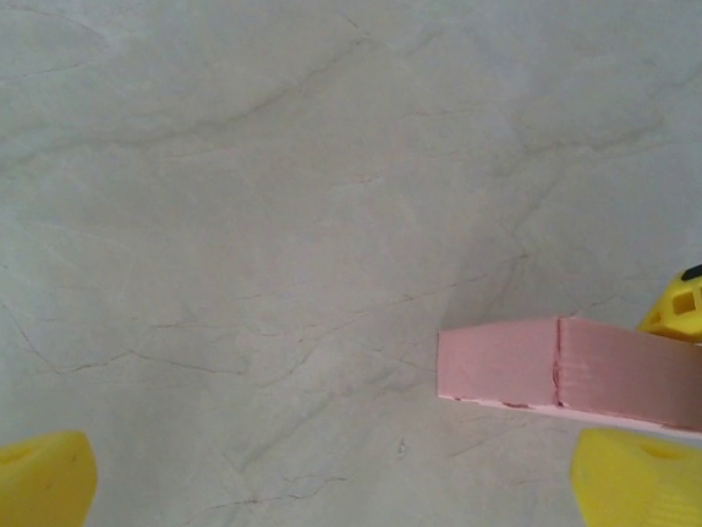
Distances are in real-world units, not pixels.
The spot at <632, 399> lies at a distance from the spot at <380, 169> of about 7.5 inches.
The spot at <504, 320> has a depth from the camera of 12.8 inches.
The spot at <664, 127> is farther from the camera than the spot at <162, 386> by 6.9 inches.
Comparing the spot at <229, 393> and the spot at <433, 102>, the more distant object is the spot at <433, 102>.
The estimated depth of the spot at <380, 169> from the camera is 12.5 inches.
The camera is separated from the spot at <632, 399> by 8.4 inches.
